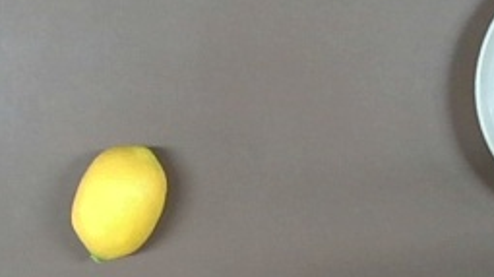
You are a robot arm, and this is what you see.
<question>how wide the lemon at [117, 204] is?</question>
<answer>6.8 cm</answer>
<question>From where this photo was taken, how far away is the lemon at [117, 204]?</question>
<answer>52.9 cm</answer>
